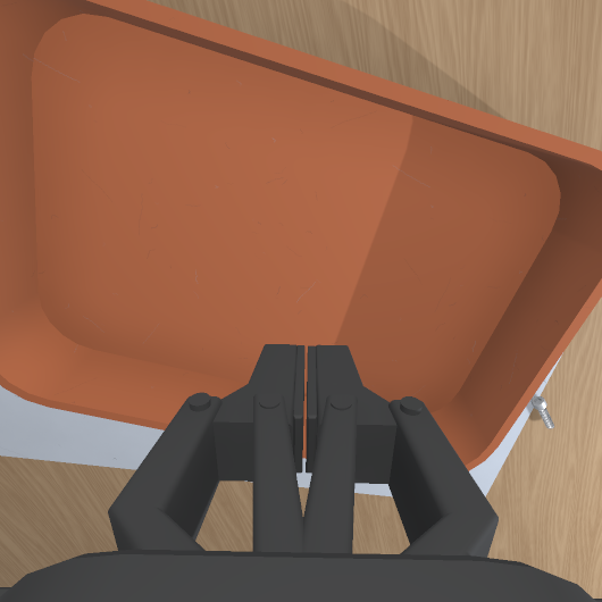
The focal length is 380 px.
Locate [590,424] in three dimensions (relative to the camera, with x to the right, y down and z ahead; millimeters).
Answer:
(232, 99, 305)

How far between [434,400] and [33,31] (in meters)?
0.324

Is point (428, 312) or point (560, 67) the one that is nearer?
point (560, 67)

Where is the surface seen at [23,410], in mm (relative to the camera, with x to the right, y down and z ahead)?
(-217, 85, 303)

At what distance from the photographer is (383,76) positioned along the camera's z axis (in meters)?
0.200

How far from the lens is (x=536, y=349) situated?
21.9 centimetres

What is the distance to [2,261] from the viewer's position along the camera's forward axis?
213mm

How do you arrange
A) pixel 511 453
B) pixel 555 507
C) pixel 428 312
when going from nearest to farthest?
1. pixel 428 312
2. pixel 511 453
3. pixel 555 507

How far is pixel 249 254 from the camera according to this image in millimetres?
240

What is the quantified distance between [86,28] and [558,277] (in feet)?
0.918

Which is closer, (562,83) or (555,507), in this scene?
(562,83)

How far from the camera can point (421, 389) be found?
0.937ft

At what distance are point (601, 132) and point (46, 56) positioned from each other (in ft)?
0.974

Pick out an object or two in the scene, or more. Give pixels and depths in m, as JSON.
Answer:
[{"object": "bolt", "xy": [543, 412], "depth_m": 0.289}, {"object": "bin", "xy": [268, 220], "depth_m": 0.231}]

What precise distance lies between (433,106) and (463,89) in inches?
2.59

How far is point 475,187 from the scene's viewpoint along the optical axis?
0.220 meters

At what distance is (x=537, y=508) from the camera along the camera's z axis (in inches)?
13.84

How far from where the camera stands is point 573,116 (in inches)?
8.16
